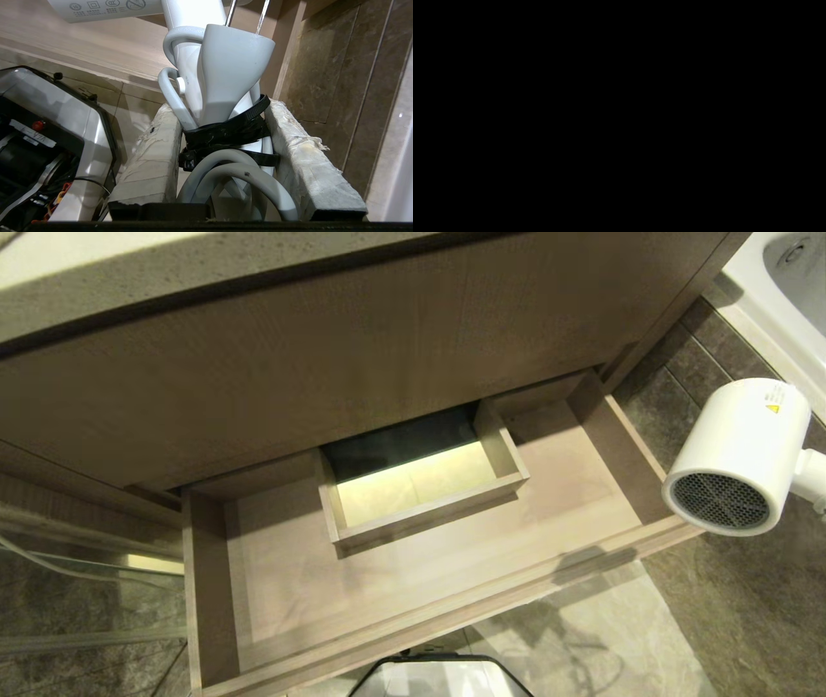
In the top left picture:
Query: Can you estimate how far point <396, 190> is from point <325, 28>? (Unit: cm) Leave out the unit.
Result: 44.0
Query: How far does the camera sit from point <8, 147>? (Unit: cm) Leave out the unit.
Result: 56.0
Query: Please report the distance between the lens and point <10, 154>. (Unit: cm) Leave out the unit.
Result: 55.9
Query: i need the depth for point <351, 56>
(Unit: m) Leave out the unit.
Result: 0.456
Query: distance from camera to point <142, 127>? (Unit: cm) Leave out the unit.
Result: 84.9
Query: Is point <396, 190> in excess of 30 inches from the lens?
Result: no
